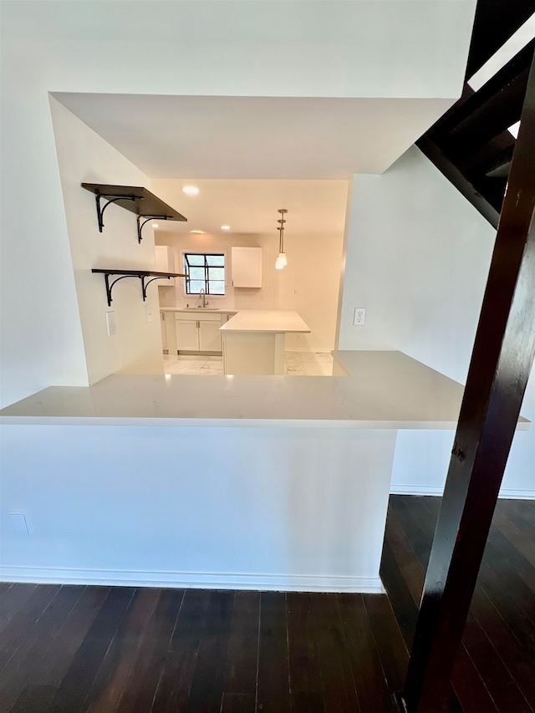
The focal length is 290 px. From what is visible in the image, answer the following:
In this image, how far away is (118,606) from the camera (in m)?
1.36

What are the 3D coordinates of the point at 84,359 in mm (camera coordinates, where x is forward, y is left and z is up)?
(1287, 816, -15)

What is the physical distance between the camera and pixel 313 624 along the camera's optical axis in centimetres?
130

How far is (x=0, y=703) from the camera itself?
1037mm

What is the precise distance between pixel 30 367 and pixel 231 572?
1.36m

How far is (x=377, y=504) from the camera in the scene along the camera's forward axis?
1.35 metres

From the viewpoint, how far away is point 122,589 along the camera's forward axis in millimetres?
1437

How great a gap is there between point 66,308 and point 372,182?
176 centimetres

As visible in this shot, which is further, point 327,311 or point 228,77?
point 327,311

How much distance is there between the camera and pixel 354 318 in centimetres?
191

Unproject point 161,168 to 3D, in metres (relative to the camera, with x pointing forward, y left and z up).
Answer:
(1.63, 0.60, 1.06)

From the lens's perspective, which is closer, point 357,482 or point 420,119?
point 420,119

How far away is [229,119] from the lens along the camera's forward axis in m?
1.09

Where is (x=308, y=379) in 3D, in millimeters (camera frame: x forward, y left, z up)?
(1470, -210, -115)

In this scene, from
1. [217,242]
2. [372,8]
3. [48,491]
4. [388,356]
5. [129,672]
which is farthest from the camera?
[217,242]

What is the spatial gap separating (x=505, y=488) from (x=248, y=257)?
497cm

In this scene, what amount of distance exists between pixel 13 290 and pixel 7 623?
4.80 ft

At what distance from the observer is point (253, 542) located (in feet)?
4.59

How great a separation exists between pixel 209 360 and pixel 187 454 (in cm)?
439

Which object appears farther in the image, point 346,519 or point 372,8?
point 346,519

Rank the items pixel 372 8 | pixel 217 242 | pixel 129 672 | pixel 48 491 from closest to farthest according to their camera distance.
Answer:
1. pixel 372 8
2. pixel 129 672
3. pixel 48 491
4. pixel 217 242

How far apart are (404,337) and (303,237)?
4.49 m

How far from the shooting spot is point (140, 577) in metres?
1.45
